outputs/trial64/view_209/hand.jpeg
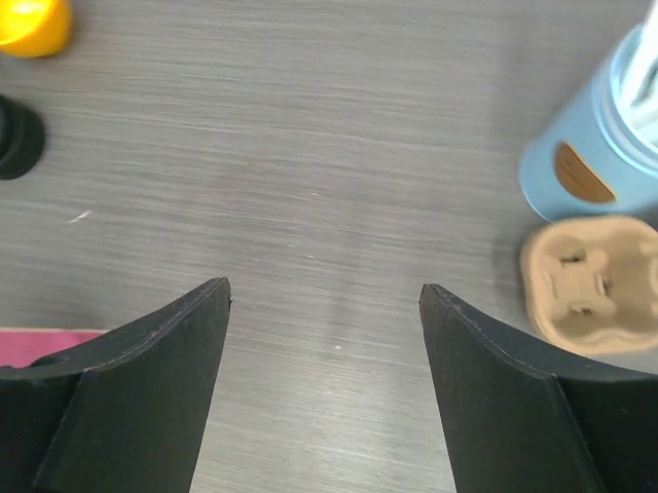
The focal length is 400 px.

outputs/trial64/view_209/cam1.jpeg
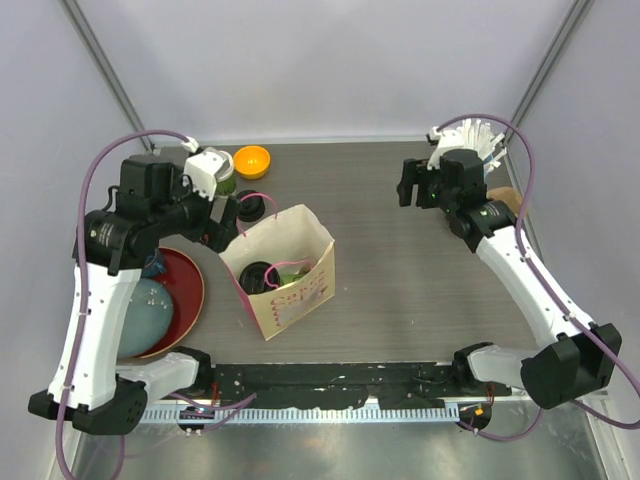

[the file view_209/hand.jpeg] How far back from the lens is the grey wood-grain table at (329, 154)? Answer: approx. 41.4 centimeters
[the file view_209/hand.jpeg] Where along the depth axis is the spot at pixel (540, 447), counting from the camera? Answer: approx. 6.7 centimeters
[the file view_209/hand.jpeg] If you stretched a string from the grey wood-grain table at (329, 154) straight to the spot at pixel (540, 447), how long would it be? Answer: approx. 37.1 centimeters
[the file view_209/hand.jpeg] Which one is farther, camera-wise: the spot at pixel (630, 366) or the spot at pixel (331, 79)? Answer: the spot at pixel (331, 79)
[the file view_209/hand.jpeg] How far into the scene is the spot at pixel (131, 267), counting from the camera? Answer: approx. 41.3 centimeters
